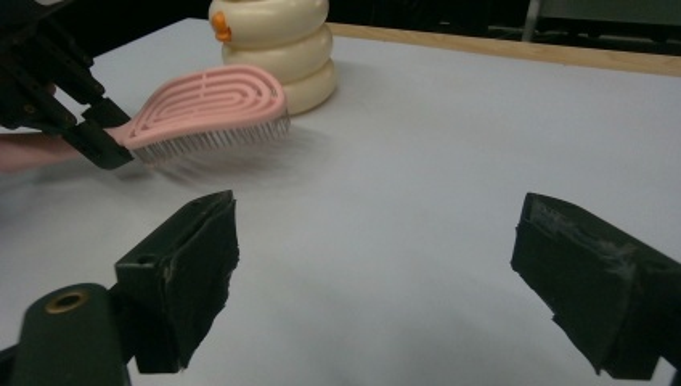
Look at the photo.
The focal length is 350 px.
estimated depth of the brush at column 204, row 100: 0.244 m
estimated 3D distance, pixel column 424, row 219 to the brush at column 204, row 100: 0.170 m
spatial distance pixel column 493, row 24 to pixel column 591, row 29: 0.424 m
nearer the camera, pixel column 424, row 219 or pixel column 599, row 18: pixel column 424, row 219
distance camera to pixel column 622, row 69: 0.357 m
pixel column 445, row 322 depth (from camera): 0.168 m
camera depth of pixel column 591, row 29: 1.591 m
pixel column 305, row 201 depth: 0.241 m
